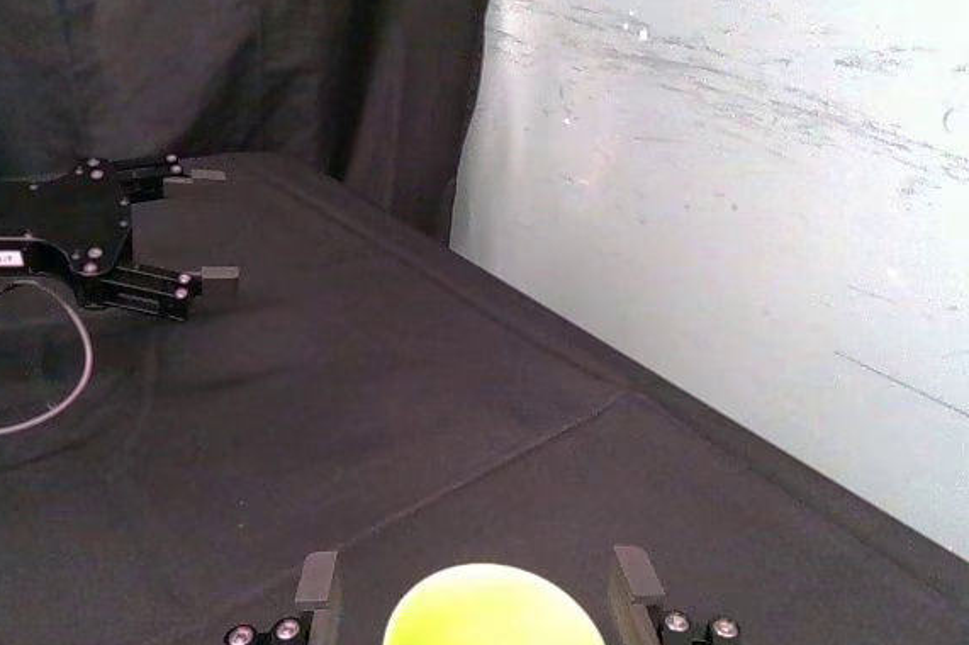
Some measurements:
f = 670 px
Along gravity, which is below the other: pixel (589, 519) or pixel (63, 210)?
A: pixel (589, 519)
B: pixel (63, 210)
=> A
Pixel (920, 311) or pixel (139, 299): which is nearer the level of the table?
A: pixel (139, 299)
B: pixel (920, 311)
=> B
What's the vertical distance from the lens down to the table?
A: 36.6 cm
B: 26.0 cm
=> B
